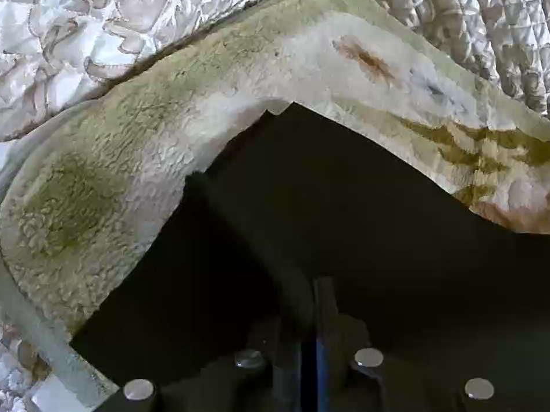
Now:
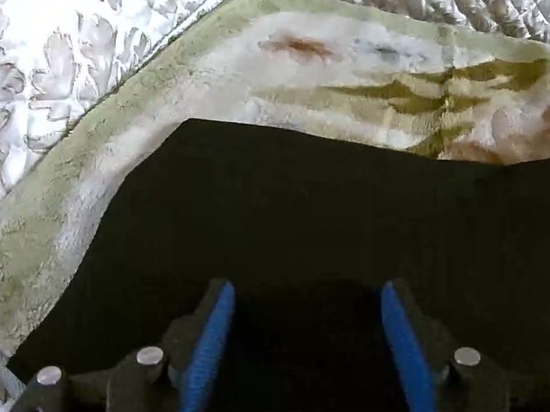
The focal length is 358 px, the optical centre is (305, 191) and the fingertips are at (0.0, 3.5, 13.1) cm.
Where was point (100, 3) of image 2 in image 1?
out of view
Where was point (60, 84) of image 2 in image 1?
[144, 16]
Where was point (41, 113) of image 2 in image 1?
[114, 39]
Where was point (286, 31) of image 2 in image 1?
[355, 37]
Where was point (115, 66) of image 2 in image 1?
[197, 15]
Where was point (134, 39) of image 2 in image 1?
out of view
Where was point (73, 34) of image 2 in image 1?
out of view
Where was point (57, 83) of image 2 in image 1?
[143, 14]
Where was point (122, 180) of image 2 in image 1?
[216, 153]
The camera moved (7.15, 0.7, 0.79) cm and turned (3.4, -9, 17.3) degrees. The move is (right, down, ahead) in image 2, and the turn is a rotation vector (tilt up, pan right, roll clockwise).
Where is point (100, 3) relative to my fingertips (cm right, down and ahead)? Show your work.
Match in image 1: out of view, so can't triangulate
Depth: about 20.3 cm
Right of the camera: about -14.9 cm
Down from the camera: about -13.7 cm
Offset = (right, down, depth) - fingertips = (-14.9, -13.7, 20.3) - (0.0, 3.5, 13.1) = (-14.9, -17.2, 7.2) cm
If I closed now, would that point be between the fingertips? no
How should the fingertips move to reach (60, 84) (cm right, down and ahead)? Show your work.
Match in image 1: (144, 16)
Lens distortion: too large to triangulate
Depth: about 18.8 cm
Right of the camera: about -16.2 cm
Down from the camera: about -7.1 cm
Offset = (right, down, depth) - fingertips = (-16.2, -7.1, 18.8) - (0.0, 3.5, 13.1) = (-16.2, -10.6, 5.7) cm
If I closed now, would that point be between the fingertips? no
